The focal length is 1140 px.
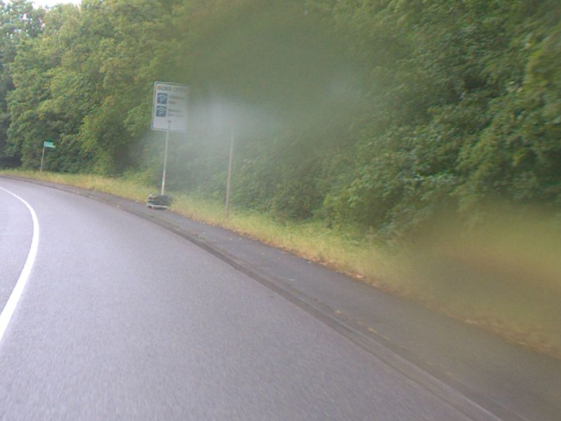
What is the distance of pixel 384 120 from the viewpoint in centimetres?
2223

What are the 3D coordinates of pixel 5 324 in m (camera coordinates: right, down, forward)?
(-2.67, 1.06, 10.92)

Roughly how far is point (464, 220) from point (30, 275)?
27.2 feet

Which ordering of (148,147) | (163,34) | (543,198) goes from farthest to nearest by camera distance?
(148,147)
(163,34)
(543,198)

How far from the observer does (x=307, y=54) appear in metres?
29.9

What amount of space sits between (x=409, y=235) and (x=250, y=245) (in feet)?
10.6

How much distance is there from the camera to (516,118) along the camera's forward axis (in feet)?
53.9

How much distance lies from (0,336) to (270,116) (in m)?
22.1

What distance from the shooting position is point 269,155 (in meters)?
33.5

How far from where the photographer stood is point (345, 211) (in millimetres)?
23755

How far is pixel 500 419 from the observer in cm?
713

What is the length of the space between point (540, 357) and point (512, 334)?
1.46 m

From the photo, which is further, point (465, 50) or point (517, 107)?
point (465, 50)

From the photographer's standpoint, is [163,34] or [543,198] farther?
[163,34]

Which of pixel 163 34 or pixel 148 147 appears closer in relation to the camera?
pixel 163 34

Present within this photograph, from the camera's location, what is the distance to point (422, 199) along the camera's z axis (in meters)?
21.3

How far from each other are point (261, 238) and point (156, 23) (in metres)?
29.3

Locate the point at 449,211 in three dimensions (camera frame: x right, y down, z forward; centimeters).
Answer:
(286, 1, 1990)

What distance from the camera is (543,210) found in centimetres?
1749

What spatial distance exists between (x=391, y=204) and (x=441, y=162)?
14.4 feet

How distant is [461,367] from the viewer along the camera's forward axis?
863cm

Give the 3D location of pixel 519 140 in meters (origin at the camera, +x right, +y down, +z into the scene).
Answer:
(3.53, -1.00, 17.43)

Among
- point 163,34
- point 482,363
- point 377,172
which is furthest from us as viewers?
point 163,34
